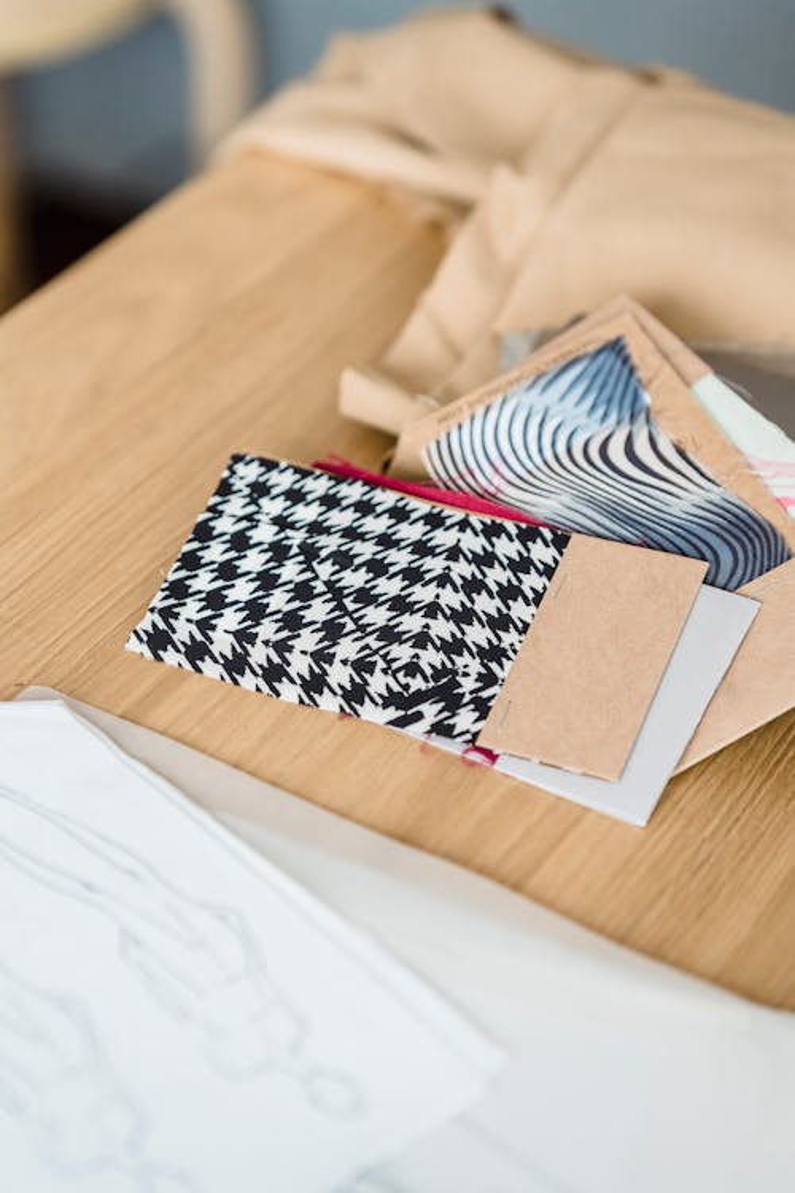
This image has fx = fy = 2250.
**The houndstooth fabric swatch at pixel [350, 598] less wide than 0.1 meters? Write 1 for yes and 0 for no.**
1

